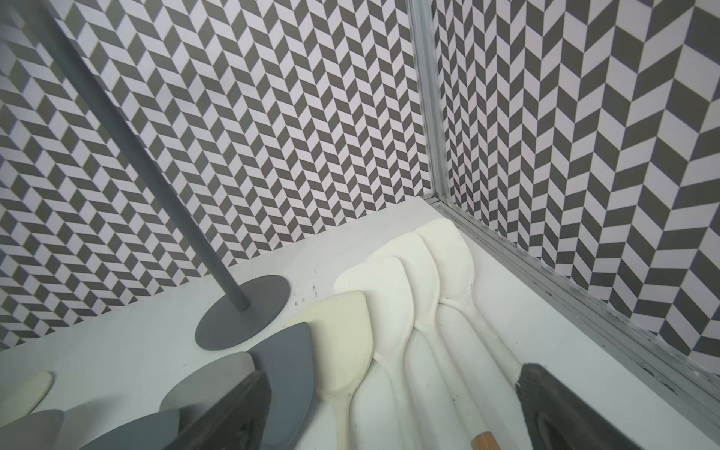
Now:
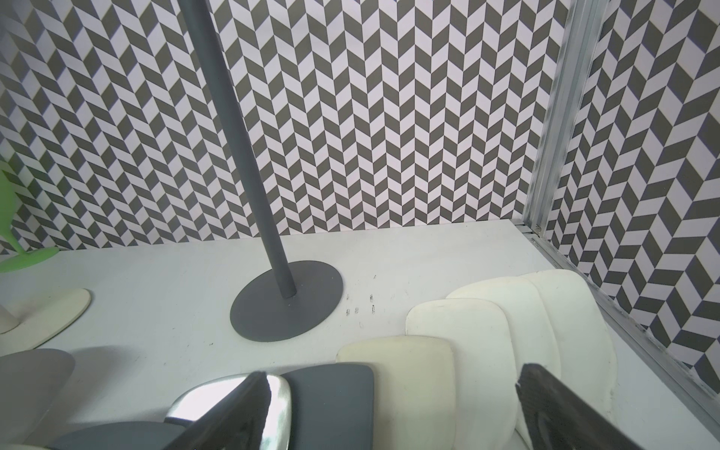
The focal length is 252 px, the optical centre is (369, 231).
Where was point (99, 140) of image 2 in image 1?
out of view
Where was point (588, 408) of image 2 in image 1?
on the gripper
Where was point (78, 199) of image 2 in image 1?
out of view
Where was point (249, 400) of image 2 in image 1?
on the gripper
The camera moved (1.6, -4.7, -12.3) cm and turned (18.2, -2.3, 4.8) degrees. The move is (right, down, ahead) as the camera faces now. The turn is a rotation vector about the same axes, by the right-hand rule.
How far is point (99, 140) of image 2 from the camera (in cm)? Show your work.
Match in image 1: out of view, so can't triangulate
Depth by eye ≈ 48.0 cm
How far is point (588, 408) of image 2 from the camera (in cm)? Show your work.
Match in image 1: it moves with the camera, so can't triangulate
Depth by eye ≈ 6.9 cm
